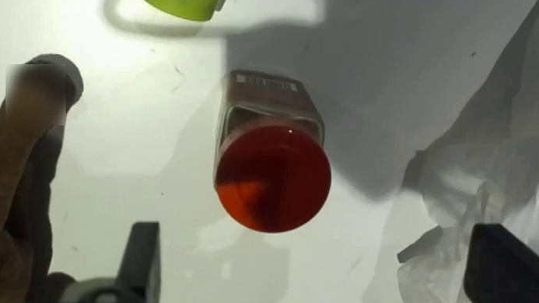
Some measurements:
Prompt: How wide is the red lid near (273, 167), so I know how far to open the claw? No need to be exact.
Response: roughly 4 cm

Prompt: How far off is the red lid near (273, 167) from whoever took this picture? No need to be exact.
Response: roughly 21 cm

